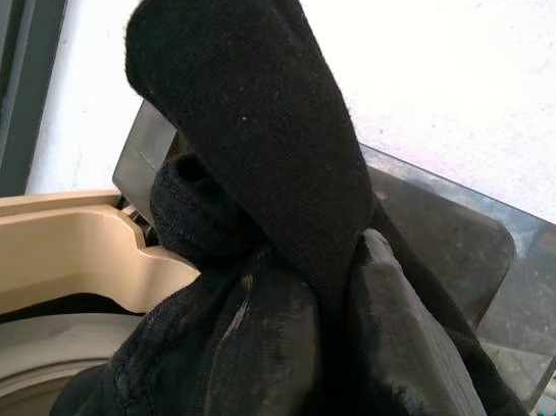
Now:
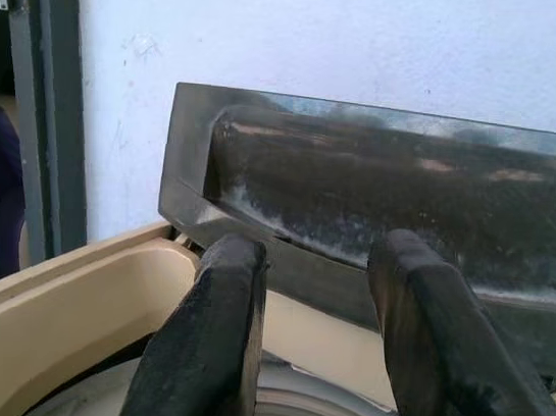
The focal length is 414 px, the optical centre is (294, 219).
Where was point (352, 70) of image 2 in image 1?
hidden
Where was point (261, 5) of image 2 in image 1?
hidden
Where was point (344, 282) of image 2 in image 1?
hidden
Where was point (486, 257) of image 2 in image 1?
hidden
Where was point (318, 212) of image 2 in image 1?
hidden
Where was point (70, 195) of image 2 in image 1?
[18, 147]
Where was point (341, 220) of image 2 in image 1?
hidden
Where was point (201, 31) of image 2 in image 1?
hidden
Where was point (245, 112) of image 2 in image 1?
hidden
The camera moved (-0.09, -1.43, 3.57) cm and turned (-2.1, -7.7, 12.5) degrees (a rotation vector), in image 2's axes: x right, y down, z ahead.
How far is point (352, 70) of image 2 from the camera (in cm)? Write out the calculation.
Match in image 1: hidden, so can't triangulate
Estimated depth ≈ 45.1 cm
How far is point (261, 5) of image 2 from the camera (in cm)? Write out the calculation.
Match in image 1: hidden, so can't triangulate
Estimated depth ≈ 48.5 cm
